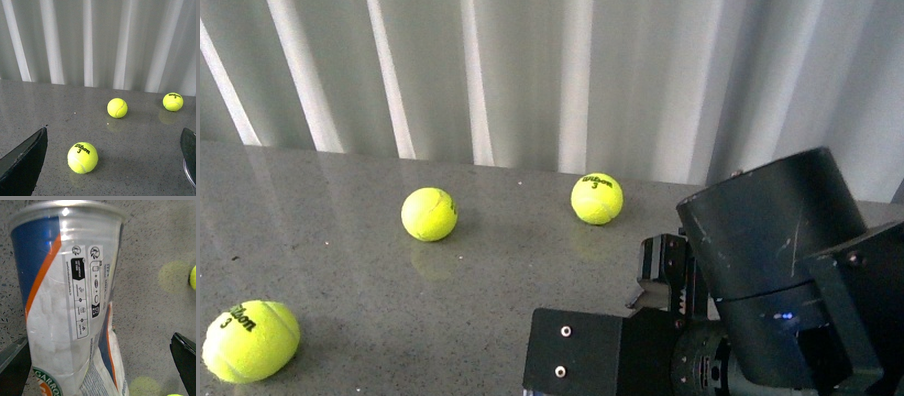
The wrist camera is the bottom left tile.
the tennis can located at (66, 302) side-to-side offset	1.6 cm to the left
